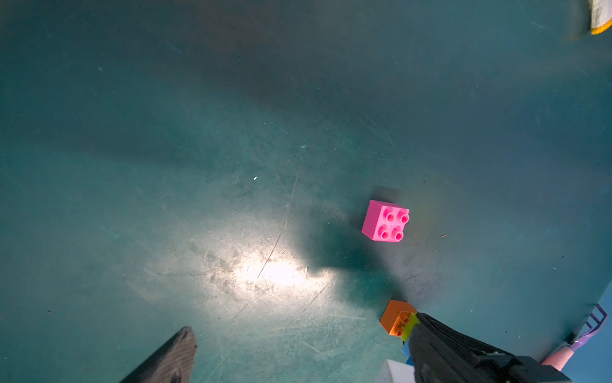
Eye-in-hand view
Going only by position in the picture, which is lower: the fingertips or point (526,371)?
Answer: Point (526,371) is lower in the picture.
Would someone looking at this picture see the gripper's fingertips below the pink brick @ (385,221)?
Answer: Yes.
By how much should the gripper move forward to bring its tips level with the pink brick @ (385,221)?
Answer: Estimated 4.1 in.
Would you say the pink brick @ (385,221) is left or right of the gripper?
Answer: Right for the pink brick @ (385,221).
